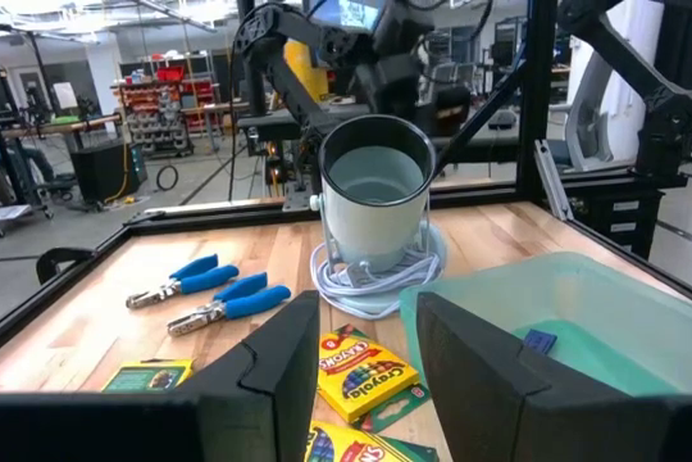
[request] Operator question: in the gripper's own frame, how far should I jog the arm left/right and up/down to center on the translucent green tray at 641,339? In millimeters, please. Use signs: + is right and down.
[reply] [238, 135]
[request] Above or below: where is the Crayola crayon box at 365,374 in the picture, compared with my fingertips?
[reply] below
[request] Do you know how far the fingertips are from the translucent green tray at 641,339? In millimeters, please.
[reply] 330
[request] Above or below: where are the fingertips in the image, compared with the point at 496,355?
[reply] above
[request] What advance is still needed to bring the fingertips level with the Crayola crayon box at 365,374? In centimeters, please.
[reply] 18.0
